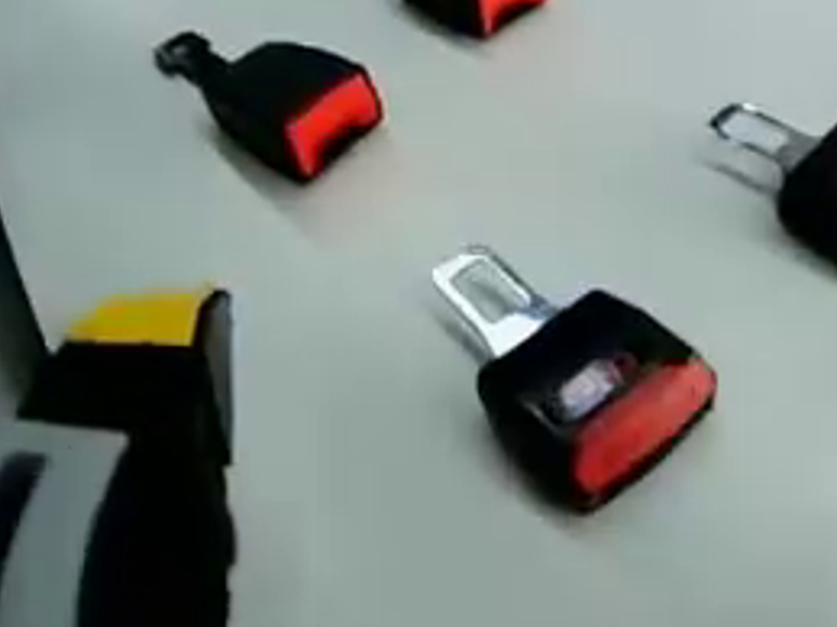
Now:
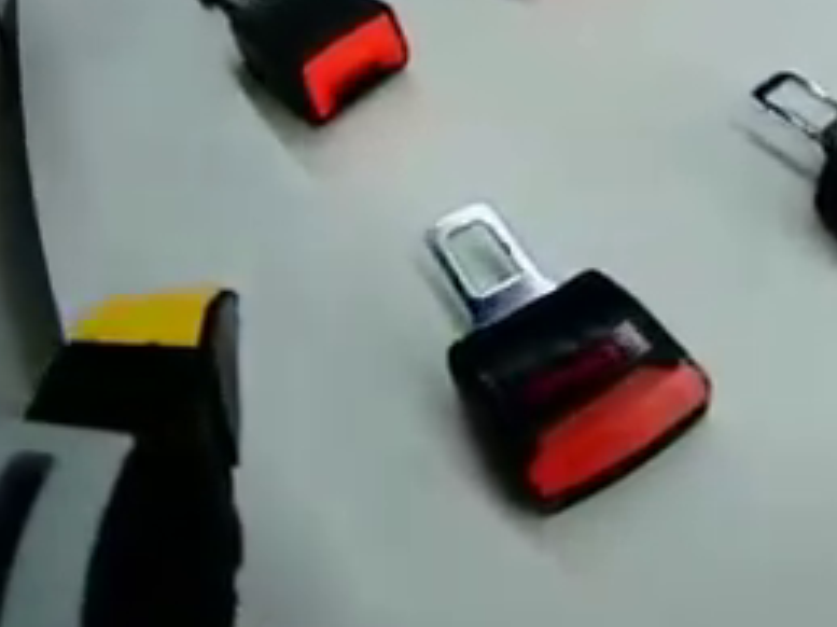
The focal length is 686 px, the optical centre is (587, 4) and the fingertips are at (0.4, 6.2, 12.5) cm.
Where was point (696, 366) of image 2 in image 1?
[702, 362]
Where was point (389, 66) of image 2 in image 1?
[366, 123]
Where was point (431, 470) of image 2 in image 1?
[472, 487]
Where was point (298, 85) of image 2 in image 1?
[282, 145]
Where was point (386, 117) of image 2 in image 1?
[369, 173]
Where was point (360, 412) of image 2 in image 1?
[395, 443]
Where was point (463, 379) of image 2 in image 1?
[492, 402]
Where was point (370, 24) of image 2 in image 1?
[344, 84]
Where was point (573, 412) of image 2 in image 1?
[603, 413]
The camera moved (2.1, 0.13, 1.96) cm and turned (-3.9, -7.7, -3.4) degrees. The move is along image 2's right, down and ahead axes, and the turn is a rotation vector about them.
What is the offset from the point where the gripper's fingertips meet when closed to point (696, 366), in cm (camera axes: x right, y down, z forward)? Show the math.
Same point in image 1: (702, 362)
Lens distortion: significant, but it mostly cancels in the depth
Without the rotation = (702, 362) rotated by (3.9, 7.7, 3.4) degrees = (774, 323)
Disparity in x = 774 - 696 = 78 px
Pixels from centre = 774 - 587 = 187 px
Depth = (focal length * move right - pixels from centre * move ahead) / disparity = (686 * 2.1 - 187 * 1.96) / 78 = (1440.6 - 366.52) / 78 = 1074.08 / 78 = 13.8 cm
Right of the camera ≈ 2.4 cm
Down from the camera ≈ 8.2 cm
From the fingertips = (right, down, depth) - fingertips = (2.4, 8.2, 13.8) - (0.4, 6.2, 12.5) = (2.0, 2.0, 1.3) cm
Between the fingers? no
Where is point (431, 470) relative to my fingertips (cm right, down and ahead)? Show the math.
Same point in image 1: (472, 487)
Lens distortion: significant, but it mostly cancels in the depth
Without the rotation = (472, 487) rotated by (3.9, 7.7, 3.4) degrees = (543, 409)
Disparity in x = 543 - 431 = 112 px
Pixels from centre = 543 - 587 = -44 px
Depth = (focal length * move right - pixels from centre * move ahead) / disparity = (686 * 2.1 - (-44) * 1.96) / 112 = (1440.6 - (-86.24)) / 112 = 1526.84 / 112 = 13.6 cm
Right of the camera ≈ -3.8 cm
Down from the camera ≈ 11.4 cm
From the fingertips = (right, down, depth) - fingertips = (-3.8, 11.4, 13.6) - (0.4, 6.2, 12.5) = (-4.2, 5.2, 1.1) cm
Between the fingers? no
